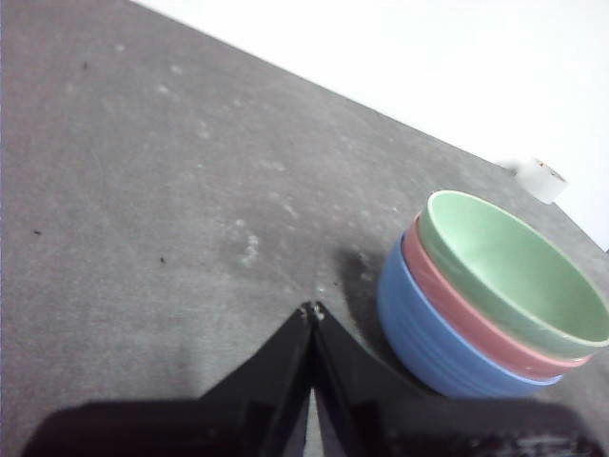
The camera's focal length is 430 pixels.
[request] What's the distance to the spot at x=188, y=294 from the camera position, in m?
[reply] 0.282 m, roughly.
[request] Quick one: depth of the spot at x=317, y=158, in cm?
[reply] Depth: 55.9 cm.
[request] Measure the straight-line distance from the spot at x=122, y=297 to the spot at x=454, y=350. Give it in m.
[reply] Around 0.205 m, point to point.
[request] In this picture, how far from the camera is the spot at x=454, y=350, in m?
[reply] That's 0.272 m.
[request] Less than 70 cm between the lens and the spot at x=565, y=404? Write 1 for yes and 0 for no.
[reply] 1
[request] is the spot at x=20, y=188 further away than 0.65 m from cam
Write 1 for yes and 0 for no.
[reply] 0
